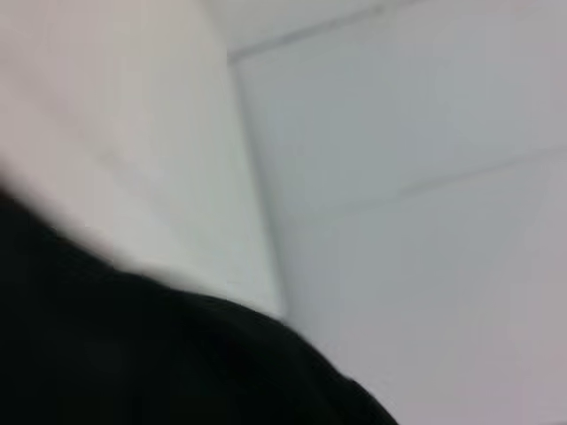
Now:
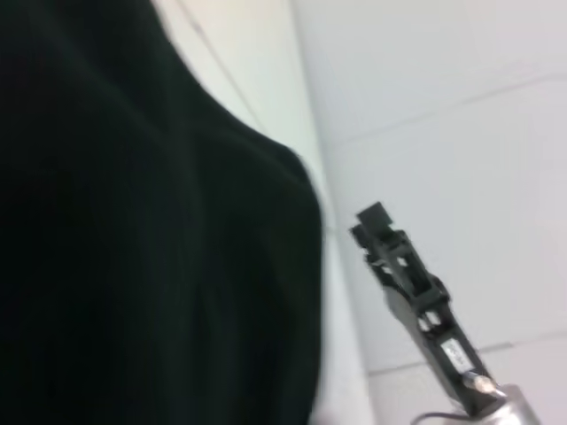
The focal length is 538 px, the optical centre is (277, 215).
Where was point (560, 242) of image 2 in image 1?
[494, 349]
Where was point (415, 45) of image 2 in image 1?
[356, 145]
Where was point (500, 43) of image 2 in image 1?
[436, 148]
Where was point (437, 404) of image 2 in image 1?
out of view
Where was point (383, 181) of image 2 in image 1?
[323, 279]
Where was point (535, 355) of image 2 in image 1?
out of view
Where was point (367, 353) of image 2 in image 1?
out of view
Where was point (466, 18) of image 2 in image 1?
[404, 121]
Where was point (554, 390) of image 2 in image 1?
out of view
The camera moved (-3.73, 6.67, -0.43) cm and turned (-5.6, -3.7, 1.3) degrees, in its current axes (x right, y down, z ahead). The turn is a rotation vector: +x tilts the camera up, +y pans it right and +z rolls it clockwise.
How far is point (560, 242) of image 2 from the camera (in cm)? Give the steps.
In image 1: (494, 349)
Lens distortion: small
Corrected for the turn = (494, 349) rotated by (5.6, 3.7, -1.3) degrees = (533, 292)
Disparity in y = 292 - 242 = 50 px
Pixels from centre = 292 - 215 = 77 px
Depth = (focal length * move down - pixels from centre * move ahead) / disparity = (538 * 6.67 - 77 * (-0.43)) / 50 = (3588.46 - (-33.11)) / 50 = 3621.57 / 50 = 72.4 cm
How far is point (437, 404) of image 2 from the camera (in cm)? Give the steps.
In image 1: out of view, so can't triangulate
Estimated depth: about 70.4 cm
